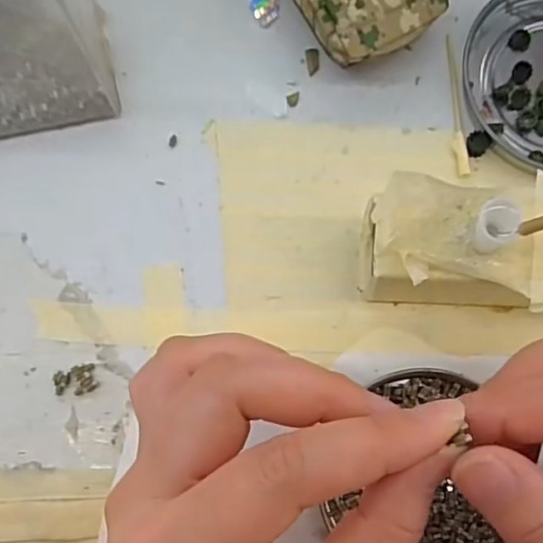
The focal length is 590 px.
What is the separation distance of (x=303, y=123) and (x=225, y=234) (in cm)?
5.5

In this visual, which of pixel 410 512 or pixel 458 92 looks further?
pixel 458 92

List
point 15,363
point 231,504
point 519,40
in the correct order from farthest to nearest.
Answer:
point 519,40
point 15,363
point 231,504

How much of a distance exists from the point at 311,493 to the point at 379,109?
0.178 m

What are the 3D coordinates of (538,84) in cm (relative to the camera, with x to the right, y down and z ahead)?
(11.1, -7.3, 25.1)

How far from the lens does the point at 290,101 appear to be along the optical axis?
25.9cm

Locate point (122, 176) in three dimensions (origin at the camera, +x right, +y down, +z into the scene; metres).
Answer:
(-0.055, -0.032, 0.254)

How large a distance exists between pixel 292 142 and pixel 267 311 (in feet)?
0.225

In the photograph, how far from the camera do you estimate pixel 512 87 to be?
0.824 feet

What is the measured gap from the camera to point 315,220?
0.798 ft

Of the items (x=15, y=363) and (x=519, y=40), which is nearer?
(x=15, y=363)

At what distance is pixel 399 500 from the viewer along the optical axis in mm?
130

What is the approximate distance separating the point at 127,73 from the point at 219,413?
0.565 ft

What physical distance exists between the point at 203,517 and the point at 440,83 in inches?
8.00

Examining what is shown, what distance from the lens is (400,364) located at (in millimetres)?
221

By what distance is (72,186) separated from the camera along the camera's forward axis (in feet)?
0.836

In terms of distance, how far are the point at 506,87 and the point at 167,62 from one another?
13.6 centimetres

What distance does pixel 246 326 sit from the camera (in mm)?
231

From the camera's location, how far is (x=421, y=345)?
222mm

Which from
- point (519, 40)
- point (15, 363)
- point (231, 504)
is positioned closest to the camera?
point (231, 504)

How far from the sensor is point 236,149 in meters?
0.255

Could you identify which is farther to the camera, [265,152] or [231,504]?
[265,152]

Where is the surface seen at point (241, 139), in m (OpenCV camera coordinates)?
(-0.009, -0.048, 0.256)
